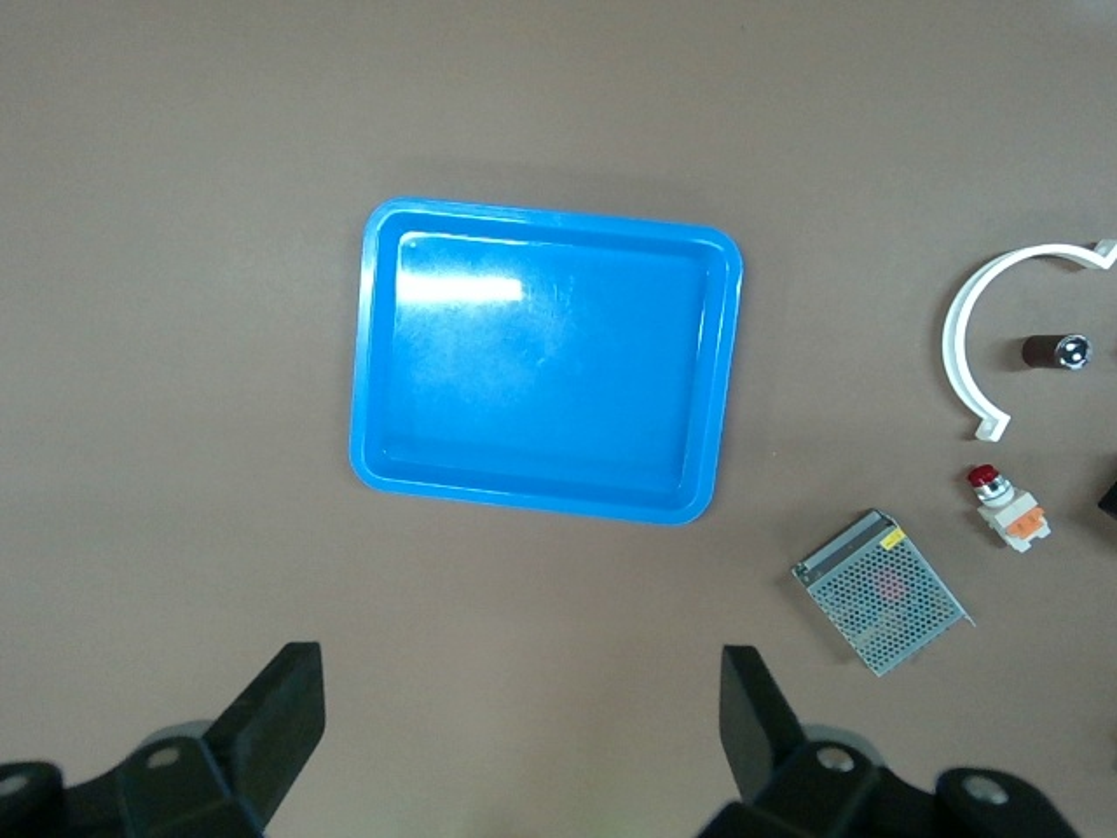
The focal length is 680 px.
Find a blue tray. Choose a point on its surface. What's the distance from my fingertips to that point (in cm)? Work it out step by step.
Where the fingertips would meet: at (521, 682), depth ≈ 16.4 cm
Blue tray: at (545, 353), depth ≈ 62.8 cm
Forward = object depth - fingertip depth = 62.8 - 16.4 = 46.4 cm
Right of the fingertips ≈ -0.7 cm
Down from the fingertips ≈ -13.0 cm
Total distance = √(forward² + right² + down²) = √(46.4² + (-0.7)² + (-13.0)²) = 48.2 cm
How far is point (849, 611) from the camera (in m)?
0.605
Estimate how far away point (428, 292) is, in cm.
62.5
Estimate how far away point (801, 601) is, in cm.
64.7
